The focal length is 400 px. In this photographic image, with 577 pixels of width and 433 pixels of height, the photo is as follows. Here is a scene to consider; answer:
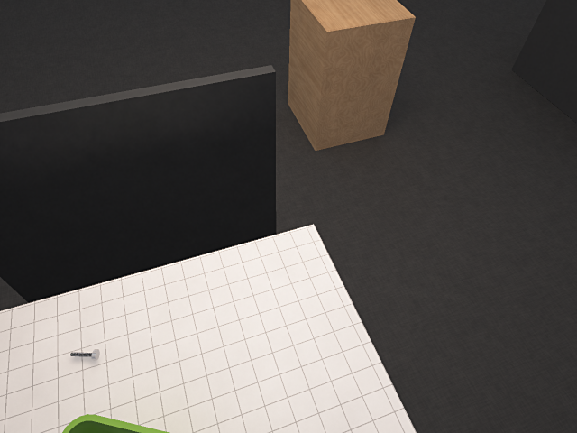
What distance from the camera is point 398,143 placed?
190.4 cm

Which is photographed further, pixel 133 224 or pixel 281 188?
pixel 281 188

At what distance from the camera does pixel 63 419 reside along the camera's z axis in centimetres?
44.0

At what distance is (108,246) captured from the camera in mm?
810

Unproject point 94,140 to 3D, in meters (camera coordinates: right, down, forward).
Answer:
(-0.297, -0.116, 0.617)

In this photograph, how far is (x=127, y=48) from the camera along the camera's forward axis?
2.364m

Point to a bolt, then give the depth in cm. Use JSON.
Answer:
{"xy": [92, 354], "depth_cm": 47.2}

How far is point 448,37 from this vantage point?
8.279ft

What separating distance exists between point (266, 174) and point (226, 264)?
29.0cm

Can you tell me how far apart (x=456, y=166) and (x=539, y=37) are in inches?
36.61

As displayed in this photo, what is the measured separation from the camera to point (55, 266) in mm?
801

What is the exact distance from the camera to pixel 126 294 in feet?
1.749

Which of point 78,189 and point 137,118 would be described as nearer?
point 137,118

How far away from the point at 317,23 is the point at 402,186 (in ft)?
2.430

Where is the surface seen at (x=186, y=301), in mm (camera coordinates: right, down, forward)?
(-134, 112, 529)

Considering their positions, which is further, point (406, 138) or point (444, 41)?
point (444, 41)

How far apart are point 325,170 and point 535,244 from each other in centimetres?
88.6

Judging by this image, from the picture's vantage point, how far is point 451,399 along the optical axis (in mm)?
1209
